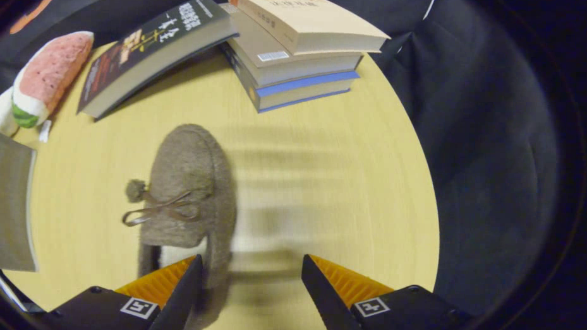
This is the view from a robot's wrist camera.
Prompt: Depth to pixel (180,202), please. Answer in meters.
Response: I'd say 0.129 m.

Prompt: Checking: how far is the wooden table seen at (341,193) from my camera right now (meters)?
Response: It's 0.229 m away.

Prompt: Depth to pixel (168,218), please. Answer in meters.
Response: Somewhere near 0.121 m.

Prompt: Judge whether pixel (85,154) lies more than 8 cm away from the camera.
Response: Yes

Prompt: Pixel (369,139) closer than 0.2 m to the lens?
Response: No

